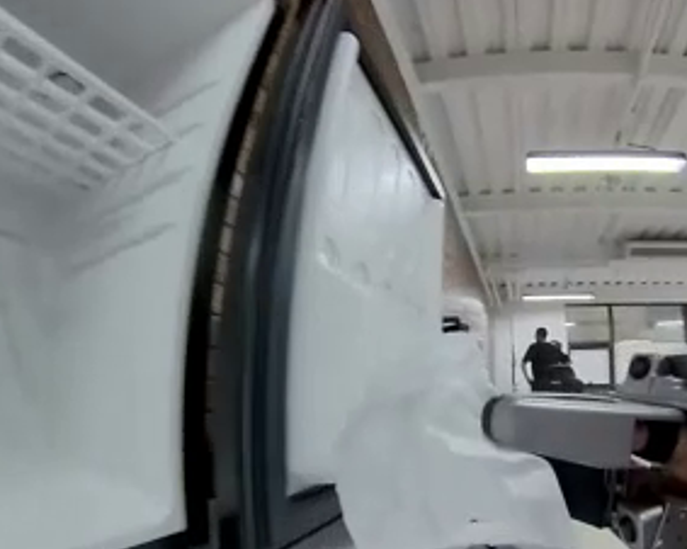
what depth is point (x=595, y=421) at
0.136 metres
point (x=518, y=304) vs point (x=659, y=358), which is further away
point (x=518, y=304)
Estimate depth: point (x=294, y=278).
0.245 metres
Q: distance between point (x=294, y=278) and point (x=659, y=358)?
0.246 metres
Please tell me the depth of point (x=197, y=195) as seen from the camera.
0.279 metres
